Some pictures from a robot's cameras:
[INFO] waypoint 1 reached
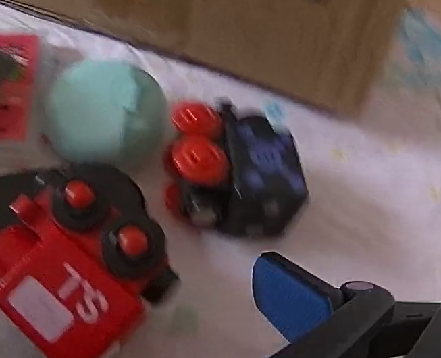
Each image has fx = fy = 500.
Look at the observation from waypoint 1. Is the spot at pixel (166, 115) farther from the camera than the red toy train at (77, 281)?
Yes.
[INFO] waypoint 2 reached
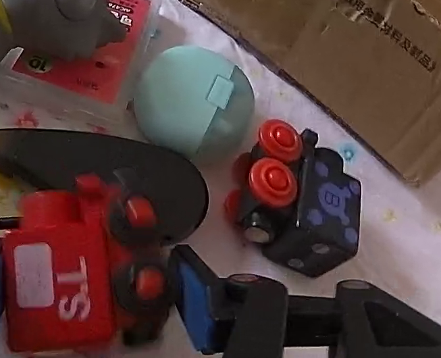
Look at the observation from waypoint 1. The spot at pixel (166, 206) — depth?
About 19.8 centimetres.
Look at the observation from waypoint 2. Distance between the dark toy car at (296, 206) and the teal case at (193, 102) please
About 5.8 centimetres.
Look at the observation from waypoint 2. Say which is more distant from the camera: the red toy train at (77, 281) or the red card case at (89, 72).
The red card case.
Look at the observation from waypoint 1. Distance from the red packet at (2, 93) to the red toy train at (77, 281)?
About 11.3 centimetres.
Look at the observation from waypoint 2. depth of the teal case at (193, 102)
About 20.1 centimetres.
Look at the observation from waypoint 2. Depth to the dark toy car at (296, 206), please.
About 18.7 centimetres.
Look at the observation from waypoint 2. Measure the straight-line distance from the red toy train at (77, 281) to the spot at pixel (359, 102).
About 17.1 centimetres.
